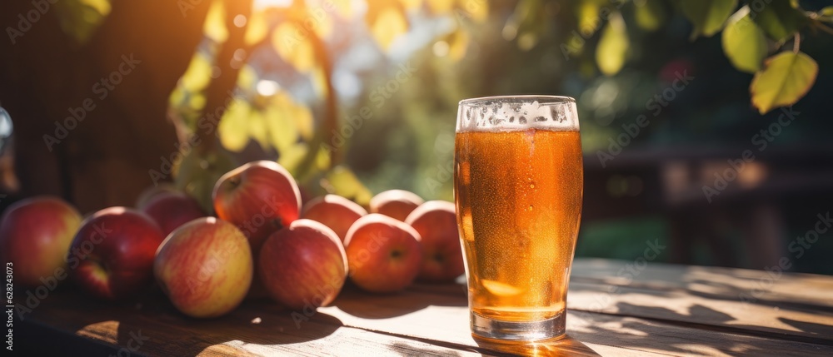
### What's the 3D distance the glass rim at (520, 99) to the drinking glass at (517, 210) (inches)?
2.7 in.

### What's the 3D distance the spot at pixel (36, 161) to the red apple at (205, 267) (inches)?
14.5 in.

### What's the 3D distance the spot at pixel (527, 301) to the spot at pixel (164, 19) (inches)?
19.4 in.

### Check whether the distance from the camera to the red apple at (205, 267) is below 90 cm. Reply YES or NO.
YES.

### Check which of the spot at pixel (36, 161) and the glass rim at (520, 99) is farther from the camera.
The spot at pixel (36, 161).

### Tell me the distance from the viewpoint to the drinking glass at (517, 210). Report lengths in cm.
52.9 cm.

